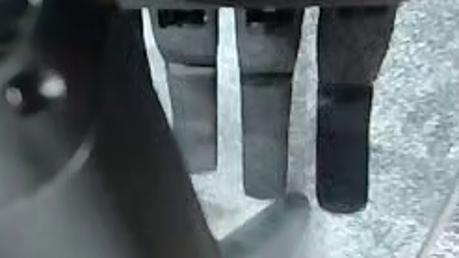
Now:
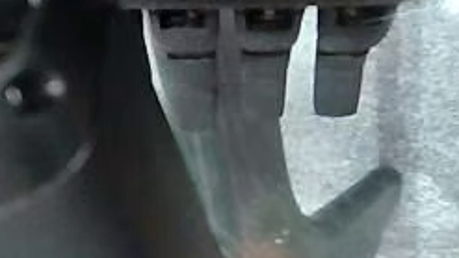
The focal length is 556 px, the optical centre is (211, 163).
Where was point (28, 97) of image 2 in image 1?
on the gripper
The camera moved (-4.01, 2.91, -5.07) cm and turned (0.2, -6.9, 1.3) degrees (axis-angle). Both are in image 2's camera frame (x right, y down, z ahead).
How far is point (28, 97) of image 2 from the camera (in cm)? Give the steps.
Match in image 1: it moves with the camera, so can't triangulate
Depth ≈ 5.2 cm
